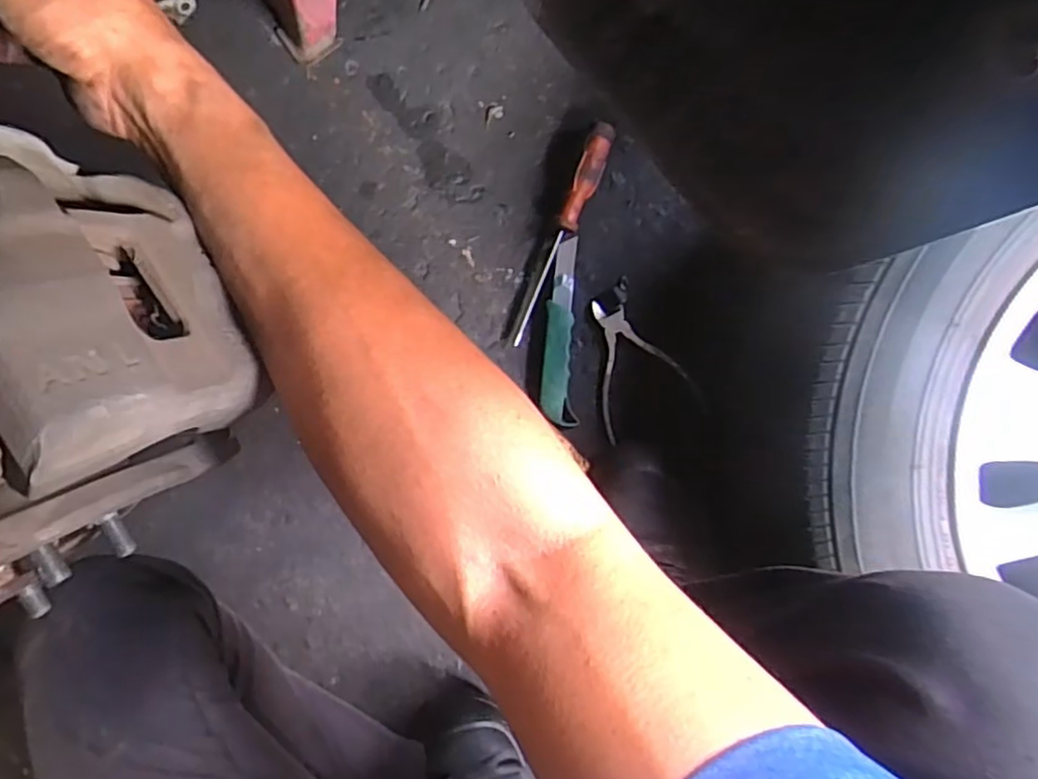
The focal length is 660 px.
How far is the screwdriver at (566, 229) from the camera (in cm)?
65.5
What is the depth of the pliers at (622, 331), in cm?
65.9
